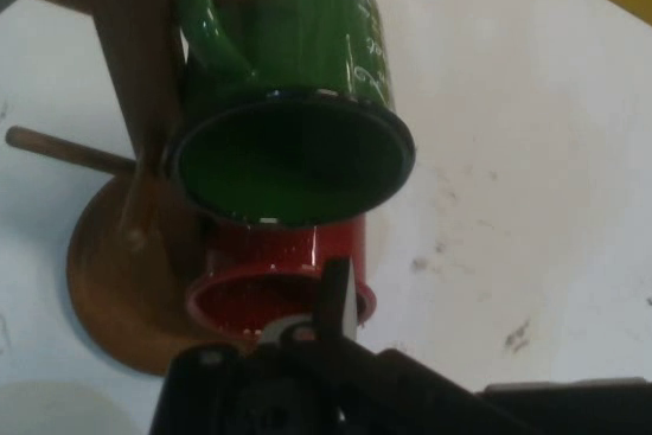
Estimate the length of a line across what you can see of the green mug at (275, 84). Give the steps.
Actual span ≈ 7.4 cm
Edges: (183, 81), (391, 89)
Span in the image = √((391 - 183)² + (89 - 81)²) = 208 px
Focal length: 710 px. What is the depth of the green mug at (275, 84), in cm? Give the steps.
Distance from the camera = focal length × actual span / span in the image = 710 × 7.4 / 208 = 25.3 cm
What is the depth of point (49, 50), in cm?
52.5
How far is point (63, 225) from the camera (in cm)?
46.8
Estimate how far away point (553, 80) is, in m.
0.586
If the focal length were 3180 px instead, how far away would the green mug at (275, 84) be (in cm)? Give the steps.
Distance from the camera = focal length × actual span / span in the image = 3180 × 7.4 / 208 = 113.1 cm
